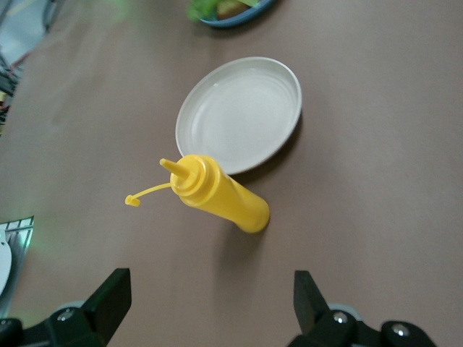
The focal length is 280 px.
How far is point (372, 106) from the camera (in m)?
0.347
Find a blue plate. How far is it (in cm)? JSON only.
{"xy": [253, 12], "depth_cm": 48.5}
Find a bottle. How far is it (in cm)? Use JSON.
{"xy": [205, 188], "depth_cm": 21.8}
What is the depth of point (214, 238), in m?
0.370
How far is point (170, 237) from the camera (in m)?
0.401
